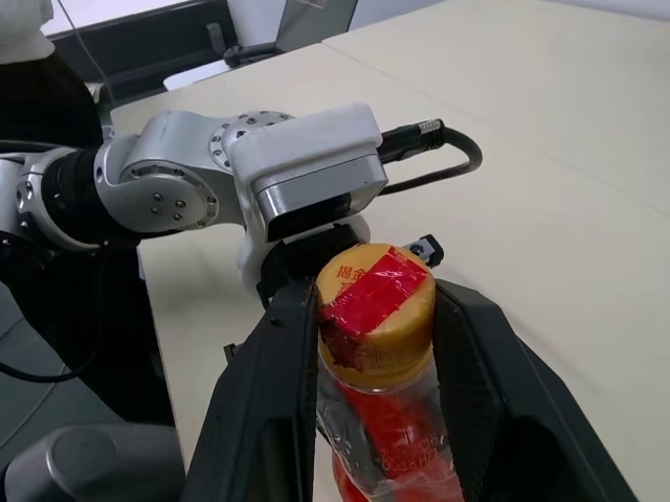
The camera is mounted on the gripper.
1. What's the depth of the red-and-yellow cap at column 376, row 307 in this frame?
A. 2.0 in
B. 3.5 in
B
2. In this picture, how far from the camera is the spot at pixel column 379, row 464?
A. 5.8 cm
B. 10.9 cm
B
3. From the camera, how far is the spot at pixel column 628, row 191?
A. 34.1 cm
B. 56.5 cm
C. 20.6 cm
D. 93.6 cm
A
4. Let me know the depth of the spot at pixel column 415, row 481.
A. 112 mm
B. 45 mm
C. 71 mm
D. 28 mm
A
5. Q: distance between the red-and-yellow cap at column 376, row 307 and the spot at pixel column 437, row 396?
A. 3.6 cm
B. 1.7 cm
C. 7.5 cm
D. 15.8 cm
A
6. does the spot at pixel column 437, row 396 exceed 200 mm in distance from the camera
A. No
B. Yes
A
